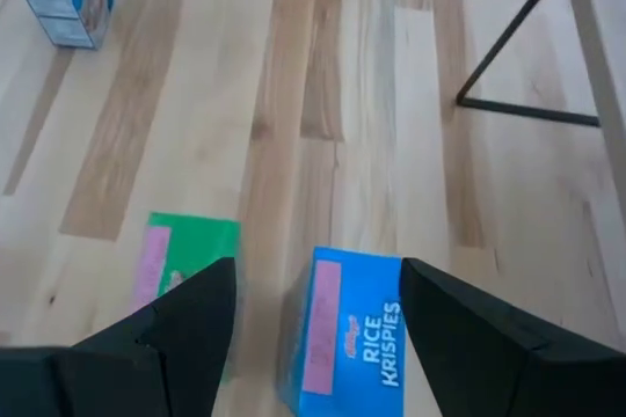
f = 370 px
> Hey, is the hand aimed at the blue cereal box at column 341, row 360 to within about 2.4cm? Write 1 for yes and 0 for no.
0
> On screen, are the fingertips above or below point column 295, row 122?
below
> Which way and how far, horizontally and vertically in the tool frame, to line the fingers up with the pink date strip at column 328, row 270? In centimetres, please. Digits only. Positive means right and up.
(0.9, -2.7)
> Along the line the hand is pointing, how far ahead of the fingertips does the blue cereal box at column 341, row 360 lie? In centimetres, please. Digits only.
2.5
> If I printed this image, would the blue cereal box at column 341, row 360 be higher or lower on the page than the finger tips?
lower
